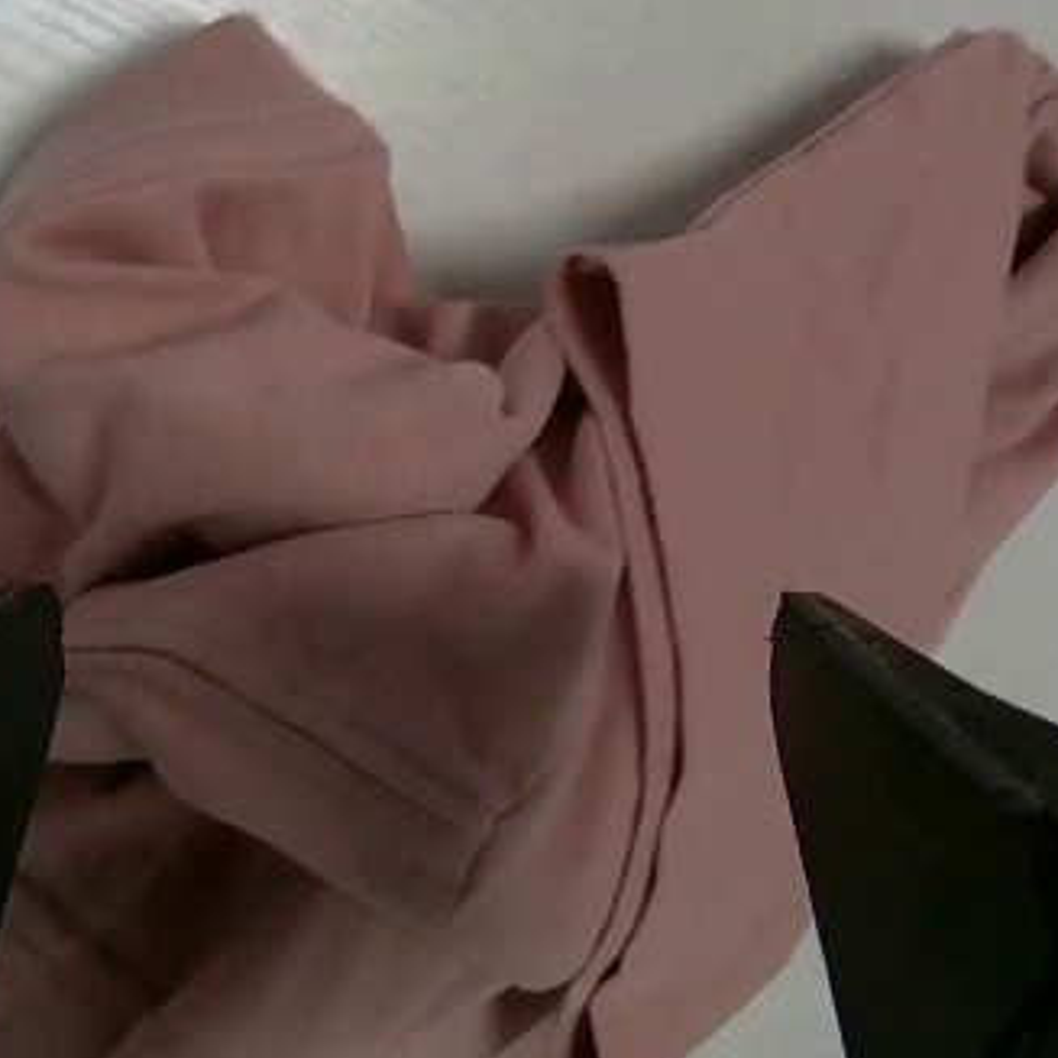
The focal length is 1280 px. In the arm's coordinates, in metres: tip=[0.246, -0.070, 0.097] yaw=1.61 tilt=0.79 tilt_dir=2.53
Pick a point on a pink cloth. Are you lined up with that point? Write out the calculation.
Pink cloth: at (409, 852)
Spot straight below the gripper: (335, 566)
Error right in the picture ≈ 0.004 m
Error up in the picture ≈ -0.037 m
Picture right, in the arm's axes = (cos(yaw), sin(yaw)) = (cos(1.61), sin(1.61)) = (-0.039, 0.999)
Picture up, in the arm's axes = (-sin(yaw), cos(yaw)) = (-0.999, -0.039)
Move = error right × picture right + error up × picture up = 0.004 × (-0.039, 0.999) + (-0.037) × (-0.999, -0.039) = (0.037, 0.005) m
Goal = tip + move = (0.246, -0.070) + (0.037, 0.005) = (0.283, -0.065) m
Length of the move = √(0.037² + 0.005²) = 0.037 m
Lined up (within 0.02 m)? 0.037 ≥ 0.02, so no
